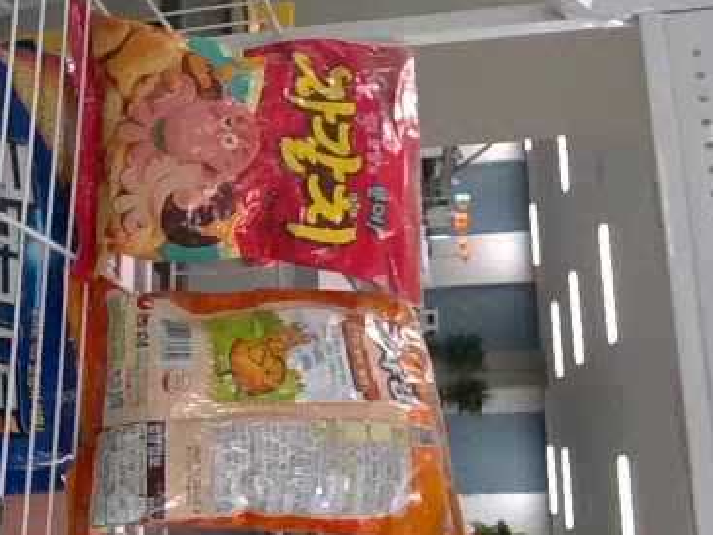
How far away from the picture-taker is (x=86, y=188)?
44.2 cm

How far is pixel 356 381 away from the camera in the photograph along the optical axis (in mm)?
443

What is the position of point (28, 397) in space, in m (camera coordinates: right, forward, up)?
(-0.198, 0.449, -0.079)

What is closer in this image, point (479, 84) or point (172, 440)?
point (172, 440)

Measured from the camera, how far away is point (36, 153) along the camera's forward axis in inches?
17.94

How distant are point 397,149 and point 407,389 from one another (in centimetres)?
15.5

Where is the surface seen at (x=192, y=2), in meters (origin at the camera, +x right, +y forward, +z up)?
(-0.268, 1.258, 0.433)

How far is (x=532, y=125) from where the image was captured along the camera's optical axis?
2171 mm

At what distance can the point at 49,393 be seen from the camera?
1.507ft

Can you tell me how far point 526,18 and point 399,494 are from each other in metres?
0.327

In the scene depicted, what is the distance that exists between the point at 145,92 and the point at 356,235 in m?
0.150

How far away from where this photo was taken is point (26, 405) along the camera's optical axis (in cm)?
44.8

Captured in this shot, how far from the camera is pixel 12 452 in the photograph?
44.0cm

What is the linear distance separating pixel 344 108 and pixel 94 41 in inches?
6.22

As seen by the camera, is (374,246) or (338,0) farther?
(338,0)

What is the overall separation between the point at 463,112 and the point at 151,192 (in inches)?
69.90

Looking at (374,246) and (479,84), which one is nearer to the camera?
(374,246)

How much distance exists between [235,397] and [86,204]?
0.470 ft

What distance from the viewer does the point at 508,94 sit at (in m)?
2.043

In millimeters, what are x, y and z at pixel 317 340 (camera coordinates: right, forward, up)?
(-23, 448, -43)

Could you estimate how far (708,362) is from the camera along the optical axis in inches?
18.20
